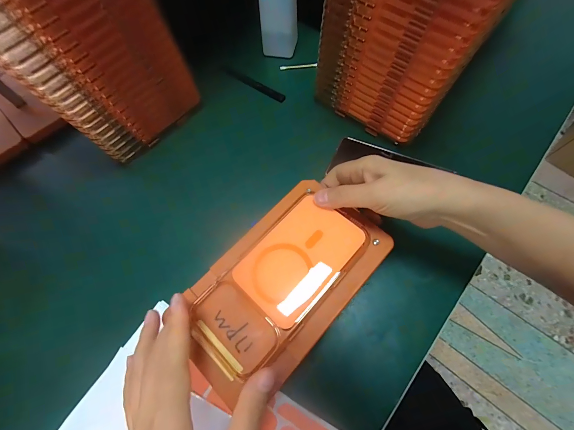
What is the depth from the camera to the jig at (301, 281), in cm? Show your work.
Edge pixels: (199, 371), (362, 214)
True span across the view ≈ 20.3 cm
Apparent span = √((362 - 199)² + (371 - 214)²) = 226 px
Focal length ≈ 270 px
Distance = focal length · true span / apparent span = 270 · 20.3 / 226 = 24.3 cm
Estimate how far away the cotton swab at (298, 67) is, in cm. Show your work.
Edge pixels: (279, 68), (317, 65)
True span across the view ≈ 6.5 cm
Apparent span = √((317 - 279)² + (68 - 65)²) = 38 px
Distance = focal length · true span / apparent span = 270 · 6.5 / 38 = 46.2 cm
